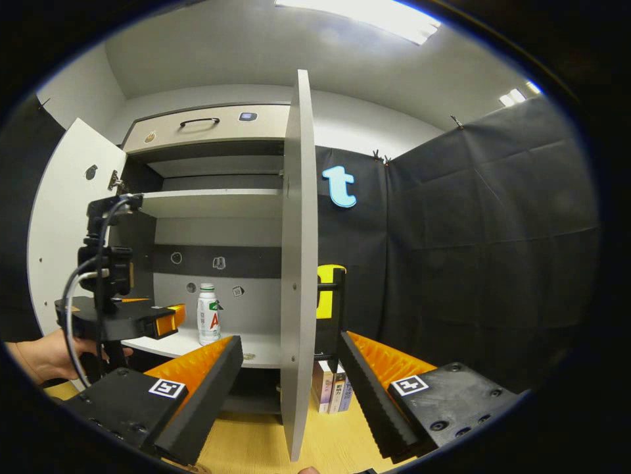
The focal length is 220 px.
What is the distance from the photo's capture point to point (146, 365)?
33.8cm

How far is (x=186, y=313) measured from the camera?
1.716ft

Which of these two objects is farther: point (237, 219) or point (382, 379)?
point (237, 219)

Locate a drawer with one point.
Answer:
(206, 125)

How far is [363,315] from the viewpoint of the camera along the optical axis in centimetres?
77.9

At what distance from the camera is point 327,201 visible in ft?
2.838

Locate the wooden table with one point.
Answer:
(252,447)

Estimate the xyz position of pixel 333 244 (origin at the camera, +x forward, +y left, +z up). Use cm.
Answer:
(82.8, -7.2, -3.3)

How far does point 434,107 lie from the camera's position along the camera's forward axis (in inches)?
48.85

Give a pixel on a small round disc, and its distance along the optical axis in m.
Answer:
[248, 356], 0.391 m

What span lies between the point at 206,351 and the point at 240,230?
1.744 ft

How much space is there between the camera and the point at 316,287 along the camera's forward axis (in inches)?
6.77

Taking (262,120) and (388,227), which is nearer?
(262,120)

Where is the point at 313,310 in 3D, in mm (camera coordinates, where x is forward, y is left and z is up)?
(169, 0, -70)

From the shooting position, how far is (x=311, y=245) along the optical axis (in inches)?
6.89

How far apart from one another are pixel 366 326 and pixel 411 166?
77.7cm

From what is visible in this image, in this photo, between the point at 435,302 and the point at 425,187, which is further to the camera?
the point at 425,187

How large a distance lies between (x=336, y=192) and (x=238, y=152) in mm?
512

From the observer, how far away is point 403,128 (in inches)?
50.20

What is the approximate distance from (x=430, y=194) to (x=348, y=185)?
0.356m
